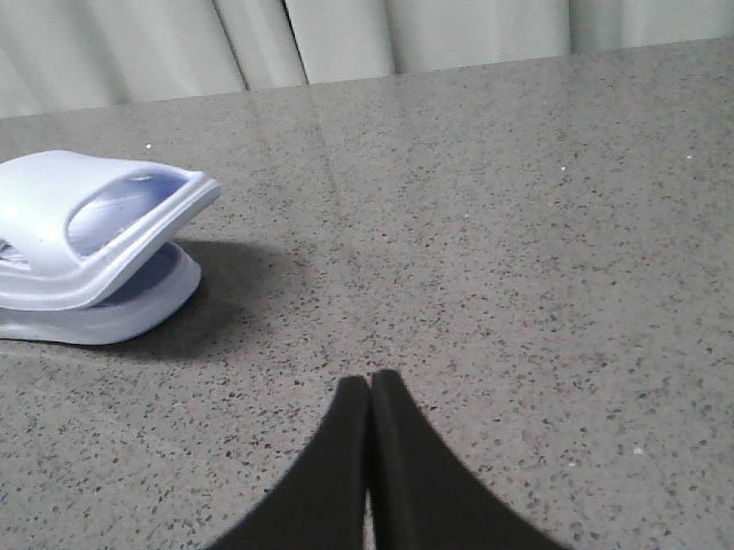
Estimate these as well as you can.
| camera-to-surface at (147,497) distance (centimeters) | 23.2 |
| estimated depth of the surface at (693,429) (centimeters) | 20.7 |
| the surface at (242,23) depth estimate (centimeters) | 58.1 |
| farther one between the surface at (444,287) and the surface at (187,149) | surface at (187,149) |
